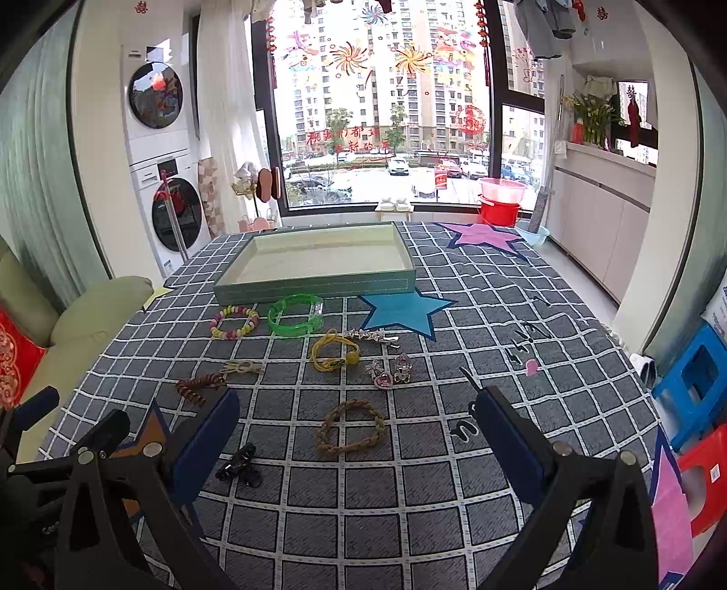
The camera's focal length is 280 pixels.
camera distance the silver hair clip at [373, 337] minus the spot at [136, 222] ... -578 mm
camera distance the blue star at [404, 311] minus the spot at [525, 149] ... -1304 mm
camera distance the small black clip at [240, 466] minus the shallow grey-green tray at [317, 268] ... -262 mm
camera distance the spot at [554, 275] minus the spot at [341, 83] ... -1174 mm
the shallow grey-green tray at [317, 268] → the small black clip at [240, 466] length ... 327 mm
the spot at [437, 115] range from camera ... 1662 mm
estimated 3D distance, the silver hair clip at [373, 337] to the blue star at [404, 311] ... 67 mm
